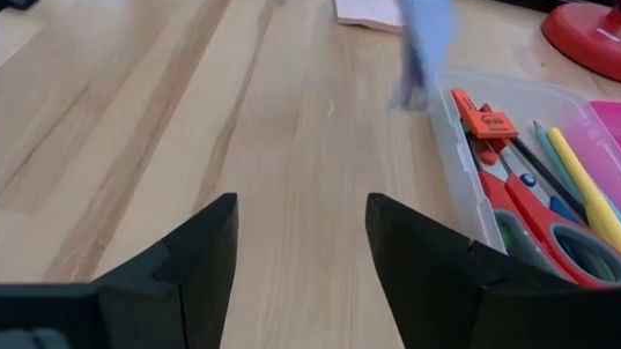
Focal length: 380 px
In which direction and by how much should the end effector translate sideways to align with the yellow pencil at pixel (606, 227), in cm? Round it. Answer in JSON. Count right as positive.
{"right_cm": 21}
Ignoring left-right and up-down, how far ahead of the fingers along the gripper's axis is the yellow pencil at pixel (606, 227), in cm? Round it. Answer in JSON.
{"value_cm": 11}
